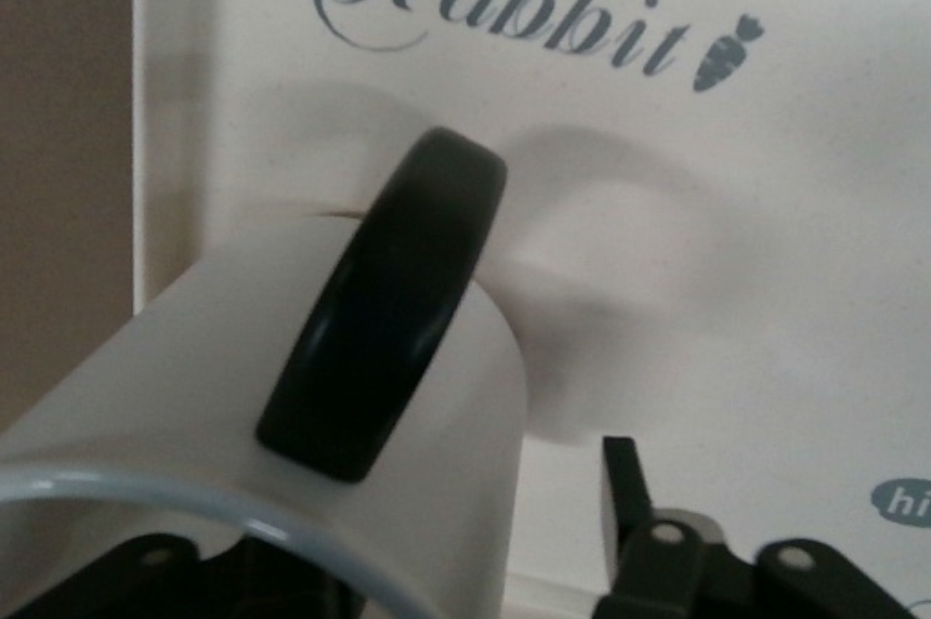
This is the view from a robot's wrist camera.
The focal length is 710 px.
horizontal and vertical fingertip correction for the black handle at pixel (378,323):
0.9cm to the left, 5.8cm up
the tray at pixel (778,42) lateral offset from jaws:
5.6cm to the right
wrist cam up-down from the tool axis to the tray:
10.0cm up
